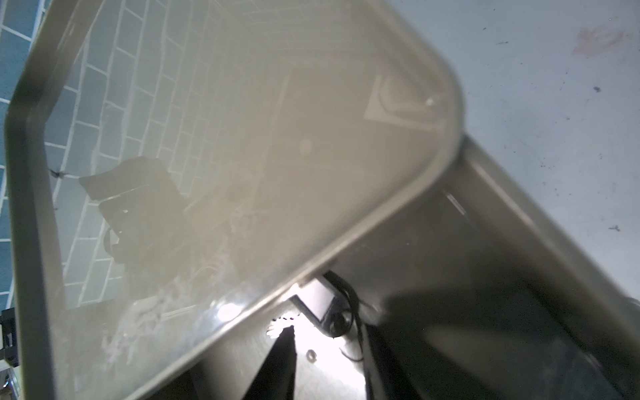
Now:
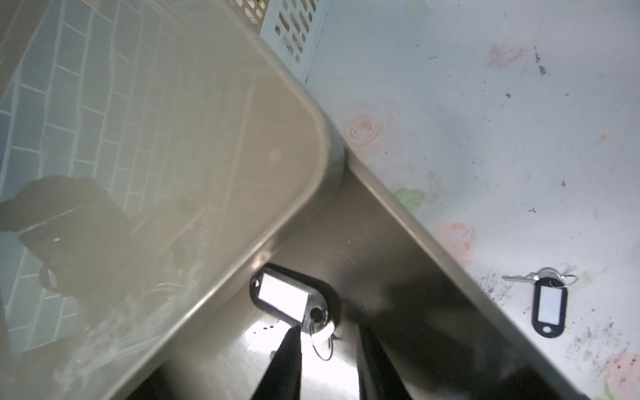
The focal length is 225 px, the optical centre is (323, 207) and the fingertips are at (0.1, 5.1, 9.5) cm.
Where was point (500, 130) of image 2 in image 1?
[582, 130]
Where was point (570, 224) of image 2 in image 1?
out of view
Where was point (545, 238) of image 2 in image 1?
[630, 263]
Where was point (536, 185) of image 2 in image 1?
[623, 198]
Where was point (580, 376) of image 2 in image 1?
out of view
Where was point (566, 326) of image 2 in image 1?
out of view
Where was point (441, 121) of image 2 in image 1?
[505, 116]
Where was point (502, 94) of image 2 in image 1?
[589, 87]
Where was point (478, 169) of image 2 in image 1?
[547, 174]
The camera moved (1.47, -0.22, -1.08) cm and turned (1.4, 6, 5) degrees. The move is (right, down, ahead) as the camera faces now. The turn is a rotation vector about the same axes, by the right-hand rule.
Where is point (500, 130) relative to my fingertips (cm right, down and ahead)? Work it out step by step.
Same point in image 1: (582, 130)
Lens distortion: small
Corrected for the turn = (582, 130) rotated by (-1.4, -6, -5) degrees = (525, 125)
Shift in x = 525 − 500 = 25 px
Pixels from centre = 525 − 323 = 202 px
Depth = (focal length × move right − pixels from centre × move ahead) / shift = (225 × 1.47 − 202 × (-1.08)) / 25 = (330.75 − (-218.16)) / 25 = 548.91 / 25 = 22.0 cm
Right of the camera ≈ 17.4 cm
Down from the camera ≈ -7.0 cm
From the fingertips = (right, down, depth) − fingertips = (17.4, -7.0, 22.0) − (0.1, 5.1, 9.5) = (17.3, -12.1, 12.5) cm
Between the fingers? no
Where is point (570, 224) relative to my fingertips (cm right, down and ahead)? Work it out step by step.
Same point in image 1: out of view, so can't triangulate
Depth by eye ≈ 19.8 cm
Right of the camera = (x − centre x) × depth / focal length = (570 − 323) × 19.8 / 225 = 21.7 cm
Down from the camera = (y − centre y) × depth / focal length = (224 − 207) × 19.8 / 225 = 1.5 cm
From the fingertips = (right, down, depth) − fingertips = (21.7, 1.5, 19.8) − (0.1, 5.1, 9.5) = (21.6, -3.6, 10.3) cm
Between the fingers? no
